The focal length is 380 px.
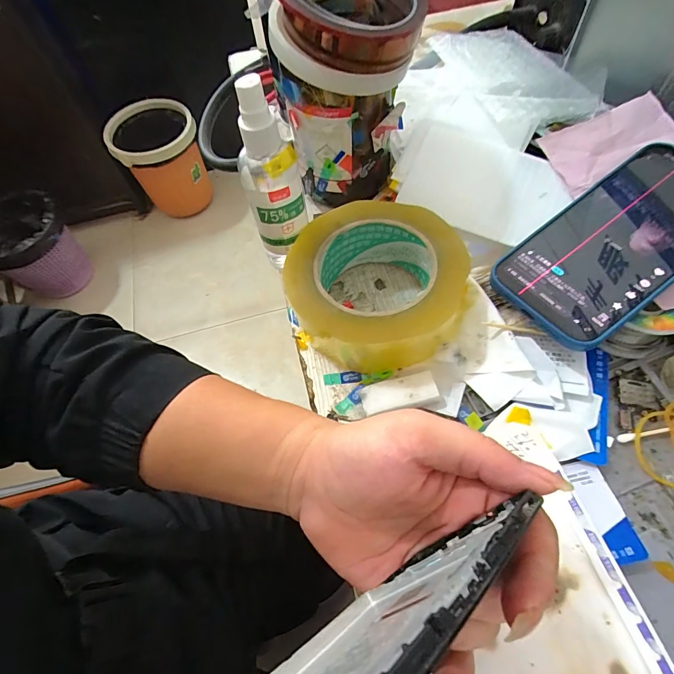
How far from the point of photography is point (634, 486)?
0.222m

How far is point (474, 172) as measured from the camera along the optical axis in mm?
296

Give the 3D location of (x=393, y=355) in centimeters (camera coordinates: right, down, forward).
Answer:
(3.9, 1.3, 26.6)

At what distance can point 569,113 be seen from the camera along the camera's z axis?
0.950 feet

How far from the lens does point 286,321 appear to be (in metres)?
1.176

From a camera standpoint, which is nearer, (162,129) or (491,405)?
(491,405)

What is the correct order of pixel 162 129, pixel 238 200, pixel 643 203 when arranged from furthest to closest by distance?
pixel 238 200 > pixel 162 129 > pixel 643 203

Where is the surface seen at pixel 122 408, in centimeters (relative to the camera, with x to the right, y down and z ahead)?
(-12.0, 4.0, 21.2)

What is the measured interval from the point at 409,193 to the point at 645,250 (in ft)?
0.527

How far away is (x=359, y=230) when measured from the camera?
0.279m

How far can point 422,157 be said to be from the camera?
303 millimetres

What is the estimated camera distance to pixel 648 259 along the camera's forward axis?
238 millimetres

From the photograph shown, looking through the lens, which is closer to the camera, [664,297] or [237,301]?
[664,297]

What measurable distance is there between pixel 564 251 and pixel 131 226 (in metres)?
1.478

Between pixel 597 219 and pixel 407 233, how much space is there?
12.8 cm

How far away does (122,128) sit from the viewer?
1.176 meters

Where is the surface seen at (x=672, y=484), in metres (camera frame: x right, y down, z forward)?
(0.196, 0.086, 0.221)

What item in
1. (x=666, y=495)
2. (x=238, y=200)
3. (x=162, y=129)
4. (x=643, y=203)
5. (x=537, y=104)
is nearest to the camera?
(x=666, y=495)

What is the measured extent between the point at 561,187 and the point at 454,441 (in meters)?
0.232

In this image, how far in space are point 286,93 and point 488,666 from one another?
0.363 meters

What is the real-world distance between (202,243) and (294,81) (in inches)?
47.72

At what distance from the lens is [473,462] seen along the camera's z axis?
0.161m

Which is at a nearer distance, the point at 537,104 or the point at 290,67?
the point at 290,67
